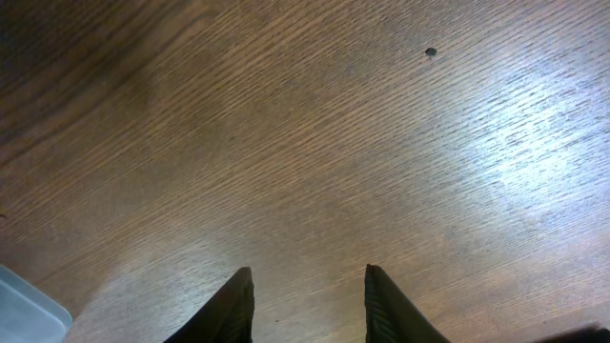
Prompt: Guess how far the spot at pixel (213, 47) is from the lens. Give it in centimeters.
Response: 15.1 cm

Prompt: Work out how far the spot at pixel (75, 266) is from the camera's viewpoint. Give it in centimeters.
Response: 22.1 cm

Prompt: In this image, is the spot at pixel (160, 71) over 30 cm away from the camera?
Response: no

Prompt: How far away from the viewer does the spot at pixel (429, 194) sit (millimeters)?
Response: 182 mm

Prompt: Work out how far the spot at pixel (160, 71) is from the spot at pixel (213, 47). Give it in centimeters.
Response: 3.1 cm

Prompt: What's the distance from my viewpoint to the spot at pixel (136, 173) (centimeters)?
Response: 18.5 cm

